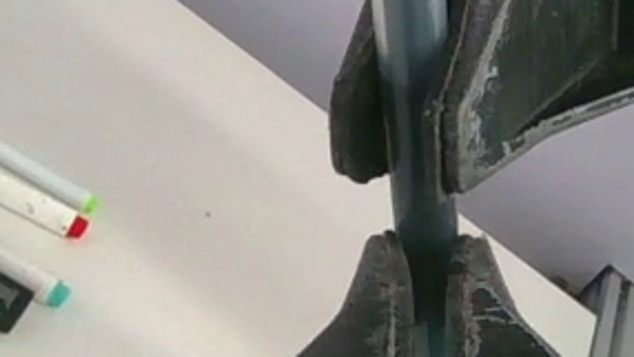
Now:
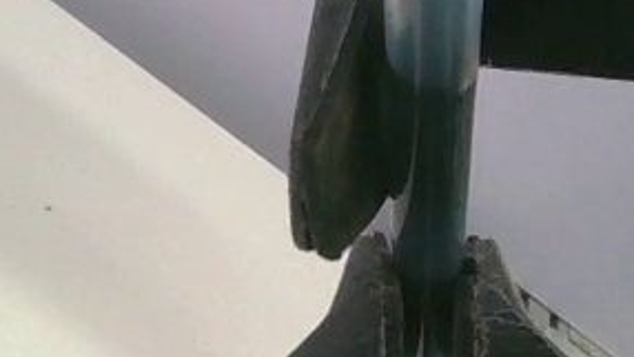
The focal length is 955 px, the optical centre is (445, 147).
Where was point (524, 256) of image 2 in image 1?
out of view
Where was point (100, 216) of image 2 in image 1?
[253, 221]
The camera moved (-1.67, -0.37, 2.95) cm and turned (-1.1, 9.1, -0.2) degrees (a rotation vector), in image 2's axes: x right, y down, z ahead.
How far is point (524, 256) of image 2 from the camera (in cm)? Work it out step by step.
Same point in image 1: out of view, so can't triangulate
Depth by eye: about 71.2 cm
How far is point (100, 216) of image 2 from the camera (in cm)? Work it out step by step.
Same point in image 1: (253, 221)
Lens distortion: small
With the camera's turn undone = (253, 221) rotated by (1.1, -9.1, 0.2) degrees = (89, 205)
Parallax in x = 89 - 100 = -11 px
Pixels from centre = 89 - 445 = -356 px
Depth = (focal length * move right - pixels from centre * move ahead) / parallax = (955 * (-1.67) - (-356) * 2.95) / (-11) = (-1594.85 - (-1050.2)) / (-11) = -544.65 / (-11) = 49.5 cm
